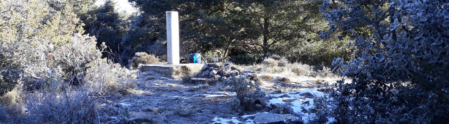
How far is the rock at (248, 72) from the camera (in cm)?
698.8
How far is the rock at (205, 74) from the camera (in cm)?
662.1
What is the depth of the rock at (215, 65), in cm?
687.5
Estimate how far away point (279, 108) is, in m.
3.87
